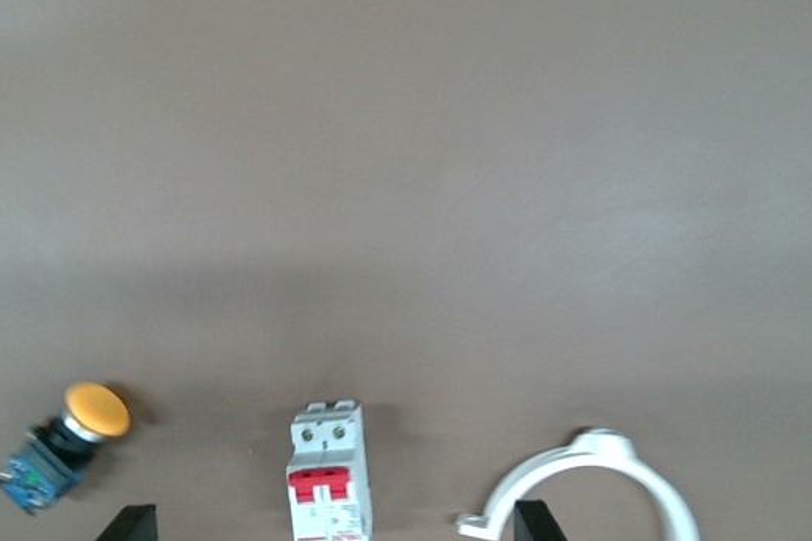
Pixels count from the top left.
| lateral correction for the white curved clip | right |
| the breaker seen at [326, 471] depth estimate | 30.8 cm |
| the breaker seen at [326, 471] left-right offset from the fingertips | 1.3 cm to the left |
| the white curved clip approach depth from the jaw tips | 18.2 cm |
